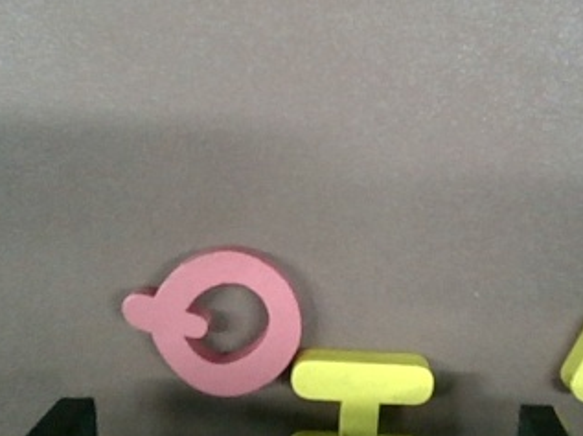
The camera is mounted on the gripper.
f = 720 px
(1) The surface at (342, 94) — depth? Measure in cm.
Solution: Approximately 15.7cm.
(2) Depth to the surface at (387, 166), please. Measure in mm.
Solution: About 160mm.
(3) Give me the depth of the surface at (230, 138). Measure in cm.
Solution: It's 15.9cm away.
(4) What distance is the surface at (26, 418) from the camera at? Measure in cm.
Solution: 17.1cm from the camera.
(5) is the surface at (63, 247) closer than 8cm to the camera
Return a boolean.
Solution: False
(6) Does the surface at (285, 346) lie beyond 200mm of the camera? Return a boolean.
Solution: False
